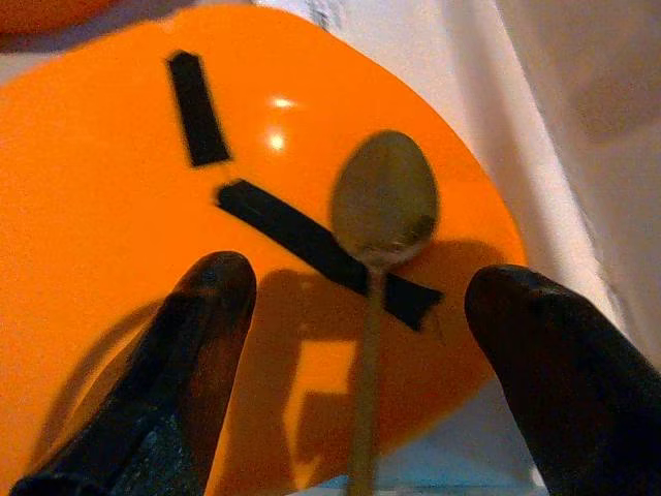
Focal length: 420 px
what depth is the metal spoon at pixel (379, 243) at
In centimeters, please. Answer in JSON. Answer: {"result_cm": 14.0}
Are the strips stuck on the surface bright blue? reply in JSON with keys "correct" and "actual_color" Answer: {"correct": false, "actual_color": "black"}
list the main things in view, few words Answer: spoon, orange plate-like surface, black strips, gripper fingers
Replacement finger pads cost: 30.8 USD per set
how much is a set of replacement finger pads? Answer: A set of replacement finger pads costs 30.8 USD.
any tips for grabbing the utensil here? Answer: Close the fingers gently around its thin handle so it doesn't twist or slip.
